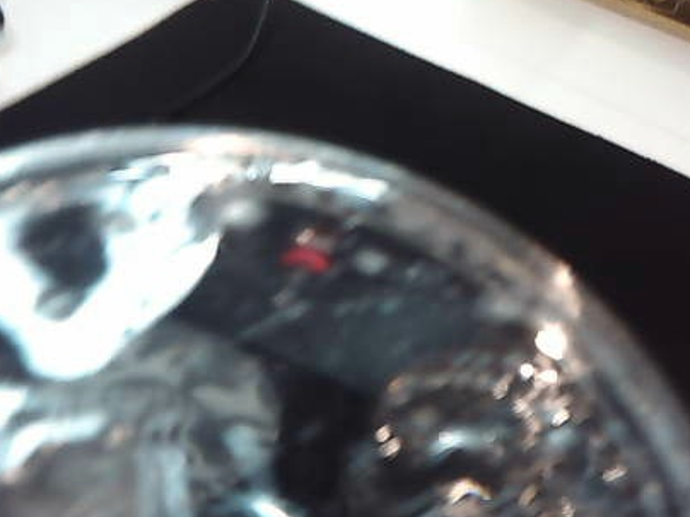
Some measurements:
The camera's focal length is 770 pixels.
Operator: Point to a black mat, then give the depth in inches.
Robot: (x=509, y=152), 12.0 inches
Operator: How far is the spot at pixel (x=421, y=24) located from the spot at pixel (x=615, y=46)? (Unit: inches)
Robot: approximately 4.1 inches
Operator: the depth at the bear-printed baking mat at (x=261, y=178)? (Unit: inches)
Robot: I can't spot any bear-printed baking mat.
